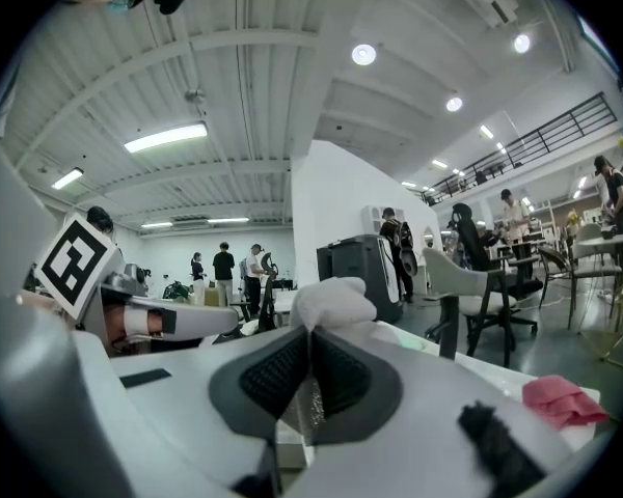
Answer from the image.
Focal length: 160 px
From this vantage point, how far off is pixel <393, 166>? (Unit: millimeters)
~6435 millimeters
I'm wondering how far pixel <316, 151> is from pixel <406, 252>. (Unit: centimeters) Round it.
~266 centimeters
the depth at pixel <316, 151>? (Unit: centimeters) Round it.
~302 centimeters
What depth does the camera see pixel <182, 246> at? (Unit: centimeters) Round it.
~389 centimeters
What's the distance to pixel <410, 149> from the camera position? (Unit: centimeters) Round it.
~539 centimeters
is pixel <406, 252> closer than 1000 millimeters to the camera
no
